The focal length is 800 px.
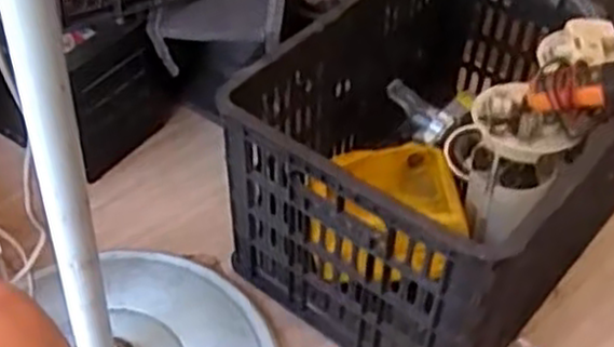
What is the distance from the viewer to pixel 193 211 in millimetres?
1047

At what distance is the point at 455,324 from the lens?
2.504 ft

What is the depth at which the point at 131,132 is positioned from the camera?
1111 millimetres

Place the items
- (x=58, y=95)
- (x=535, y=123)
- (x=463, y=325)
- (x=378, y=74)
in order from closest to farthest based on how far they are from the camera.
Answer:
(x=58, y=95), (x=463, y=325), (x=535, y=123), (x=378, y=74)

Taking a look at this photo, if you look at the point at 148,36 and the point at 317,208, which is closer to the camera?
the point at 317,208

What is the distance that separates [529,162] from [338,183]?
0.240m

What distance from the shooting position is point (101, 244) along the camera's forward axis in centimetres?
101.8

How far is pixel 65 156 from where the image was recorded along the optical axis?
610 mm

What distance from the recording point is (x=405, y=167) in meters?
1.019

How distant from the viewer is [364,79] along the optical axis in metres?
1.070

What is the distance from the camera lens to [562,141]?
850mm

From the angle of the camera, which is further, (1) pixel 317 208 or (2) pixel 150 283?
(2) pixel 150 283

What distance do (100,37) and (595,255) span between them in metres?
0.664

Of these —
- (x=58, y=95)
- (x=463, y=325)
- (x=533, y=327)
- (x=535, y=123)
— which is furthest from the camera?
(x=533, y=327)

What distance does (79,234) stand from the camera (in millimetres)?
660

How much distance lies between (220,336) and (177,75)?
0.433 metres

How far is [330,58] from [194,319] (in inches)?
14.27

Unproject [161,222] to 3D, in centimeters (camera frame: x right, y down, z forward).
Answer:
(-19.3, 6.4, 104.0)

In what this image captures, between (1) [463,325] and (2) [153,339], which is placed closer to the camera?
(1) [463,325]

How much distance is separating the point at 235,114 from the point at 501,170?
0.317 m

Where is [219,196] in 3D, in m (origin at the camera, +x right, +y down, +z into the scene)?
(-0.118, 0.031, 1.066)

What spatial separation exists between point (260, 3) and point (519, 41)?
34.7 centimetres

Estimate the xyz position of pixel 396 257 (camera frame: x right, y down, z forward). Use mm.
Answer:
(84, 80, 761)
